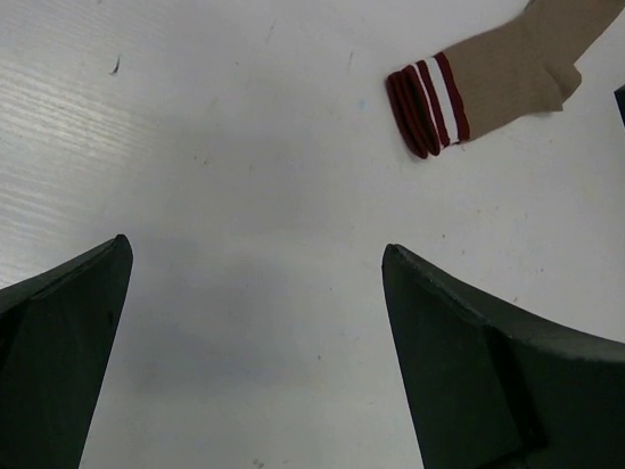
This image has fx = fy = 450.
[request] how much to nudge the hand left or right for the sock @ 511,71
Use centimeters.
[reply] right: 20.6 cm
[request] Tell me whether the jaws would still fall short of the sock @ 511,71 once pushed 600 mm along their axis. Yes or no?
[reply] no
